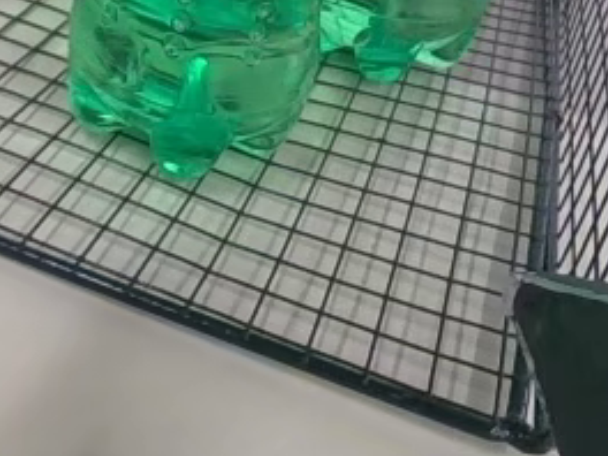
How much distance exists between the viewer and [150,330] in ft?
0.62

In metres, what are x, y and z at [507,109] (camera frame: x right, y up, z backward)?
(0.066, 0.040, -0.315)

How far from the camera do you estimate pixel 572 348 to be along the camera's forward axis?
9.8 cm

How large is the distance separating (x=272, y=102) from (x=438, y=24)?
90 millimetres

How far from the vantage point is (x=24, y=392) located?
0.17 meters

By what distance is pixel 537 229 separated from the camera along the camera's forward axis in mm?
257

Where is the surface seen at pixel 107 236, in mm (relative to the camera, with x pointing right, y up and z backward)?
(-46, -2, -209)

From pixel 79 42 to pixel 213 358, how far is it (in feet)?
0.27

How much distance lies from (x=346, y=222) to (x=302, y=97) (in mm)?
34

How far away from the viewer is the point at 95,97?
0.705 ft

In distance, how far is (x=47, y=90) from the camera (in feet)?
0.81

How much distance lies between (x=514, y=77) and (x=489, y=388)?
165 mm

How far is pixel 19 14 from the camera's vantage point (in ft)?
0.91

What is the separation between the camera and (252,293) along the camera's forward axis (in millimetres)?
208

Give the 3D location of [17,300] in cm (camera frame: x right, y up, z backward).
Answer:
(-5.9, -1.5, -18.3)

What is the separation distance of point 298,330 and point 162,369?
3.5 centimetres

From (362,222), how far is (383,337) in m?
0.04

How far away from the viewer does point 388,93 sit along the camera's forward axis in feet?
1.01

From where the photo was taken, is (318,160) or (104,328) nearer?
(104,328)
